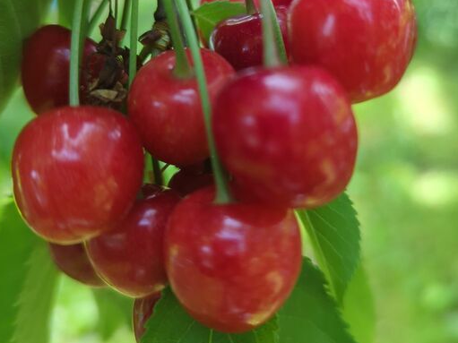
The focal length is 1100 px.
[INFO] the ripe red cherry at (231, 260) est. width (cm): 2
[INFO] real distance the ripe red cherry at (231, 260) to the cherry stem at (199, 71) (cm): 3
[INFO] the cherry stem at (199, 71) depth from viewpoint (cm): 17
[INFO] depth of the ripe red cherry at (231, 260) (cm): 16
